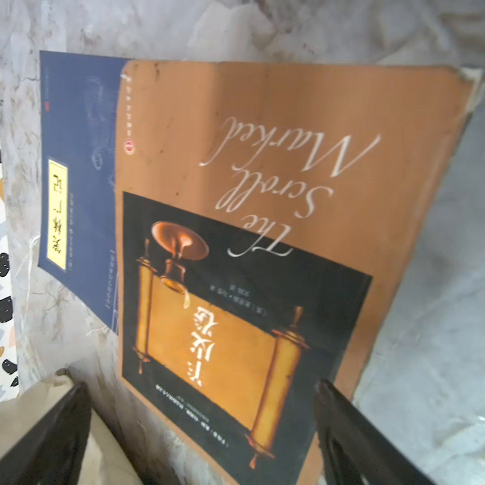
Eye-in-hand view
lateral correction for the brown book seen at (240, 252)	right
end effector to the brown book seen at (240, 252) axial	5 cm
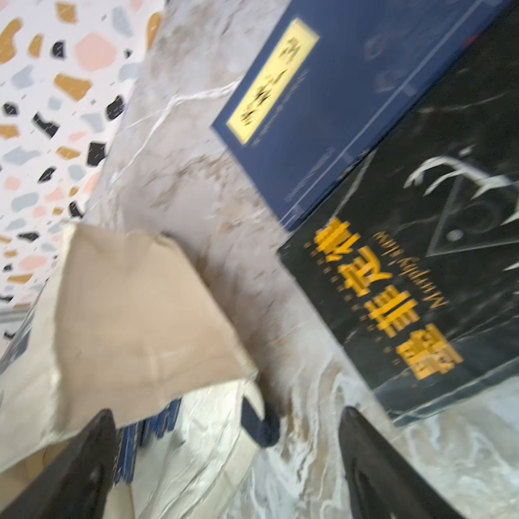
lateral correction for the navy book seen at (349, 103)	right
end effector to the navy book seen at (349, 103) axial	17 cm
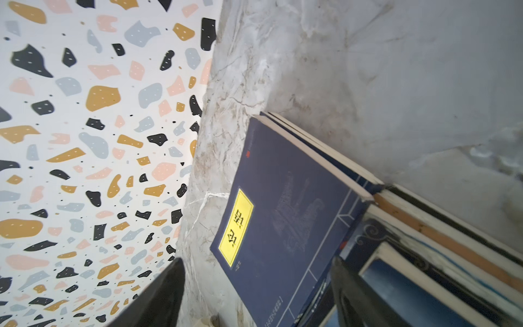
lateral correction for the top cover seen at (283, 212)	right
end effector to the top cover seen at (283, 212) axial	6 cm
